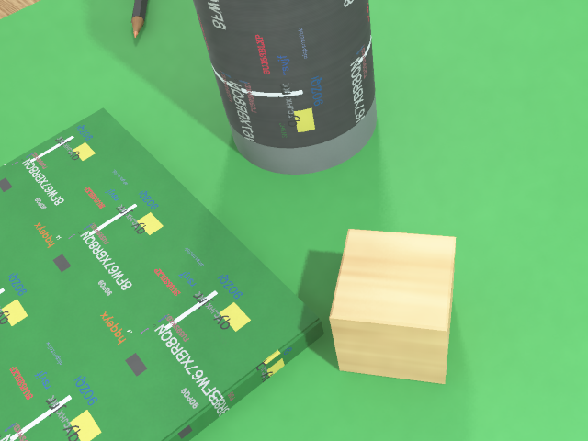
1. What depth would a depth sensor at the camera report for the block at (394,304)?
194 millimetres
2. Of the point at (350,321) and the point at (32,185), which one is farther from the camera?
the point at (32,185)
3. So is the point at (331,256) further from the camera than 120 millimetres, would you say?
yes
